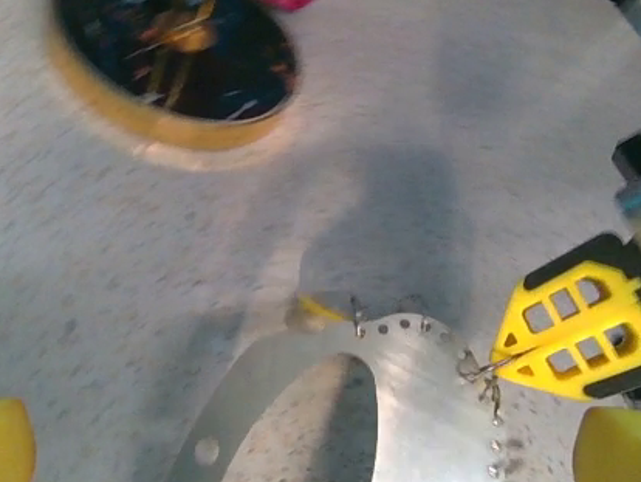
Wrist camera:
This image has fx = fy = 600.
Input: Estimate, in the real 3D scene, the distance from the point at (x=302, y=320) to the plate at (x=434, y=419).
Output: Approx. 3 inches.
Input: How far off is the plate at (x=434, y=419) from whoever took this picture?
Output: Approx. 10 inches.
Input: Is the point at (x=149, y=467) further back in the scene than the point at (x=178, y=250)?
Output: No.
